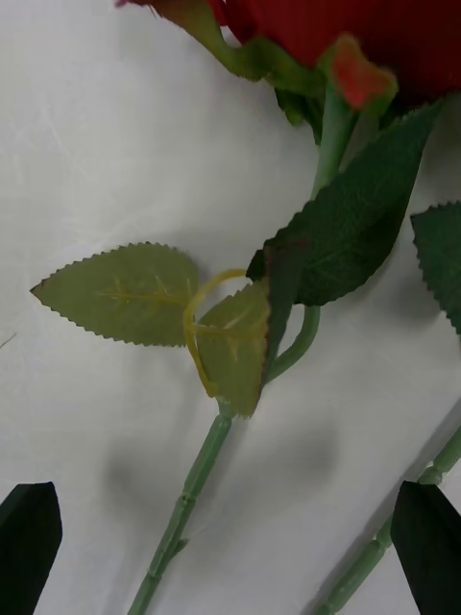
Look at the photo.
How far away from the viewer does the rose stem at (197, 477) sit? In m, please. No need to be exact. 0.13
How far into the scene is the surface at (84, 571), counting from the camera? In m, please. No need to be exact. 0.14
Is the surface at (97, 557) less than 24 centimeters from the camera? Yes.
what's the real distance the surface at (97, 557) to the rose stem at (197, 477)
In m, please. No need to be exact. 0.05
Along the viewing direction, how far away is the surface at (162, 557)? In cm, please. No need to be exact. 14
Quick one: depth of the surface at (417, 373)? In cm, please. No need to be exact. 13
